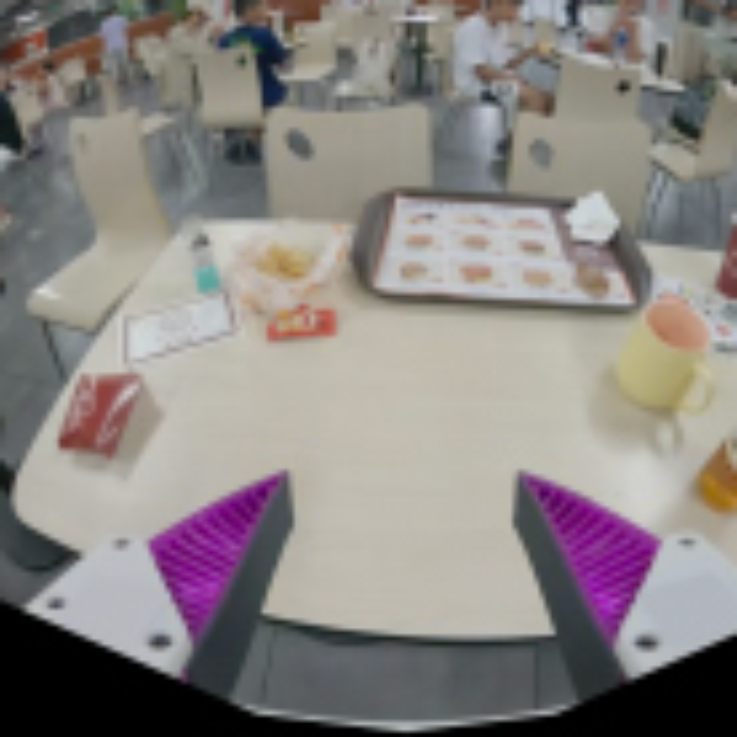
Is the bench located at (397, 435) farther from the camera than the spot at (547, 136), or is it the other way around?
The spot at (547, 136)
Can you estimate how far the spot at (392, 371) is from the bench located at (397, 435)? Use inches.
About 3.5 in
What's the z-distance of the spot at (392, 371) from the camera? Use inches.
About 20.6 in
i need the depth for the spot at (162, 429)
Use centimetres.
About 47.9 cm
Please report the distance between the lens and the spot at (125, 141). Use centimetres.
About 108.6 cm
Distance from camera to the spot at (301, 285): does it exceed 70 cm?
No
